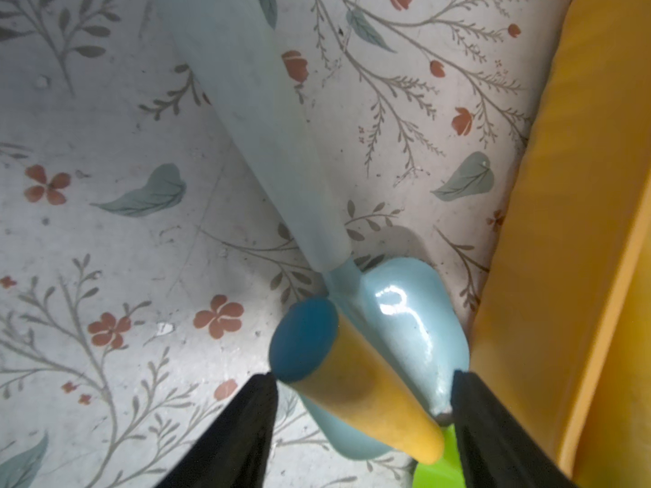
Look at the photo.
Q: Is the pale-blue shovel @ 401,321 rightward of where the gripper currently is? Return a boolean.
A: True
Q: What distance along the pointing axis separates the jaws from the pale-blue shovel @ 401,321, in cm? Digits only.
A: 3.4
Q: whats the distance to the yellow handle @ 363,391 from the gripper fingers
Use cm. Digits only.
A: 0.2
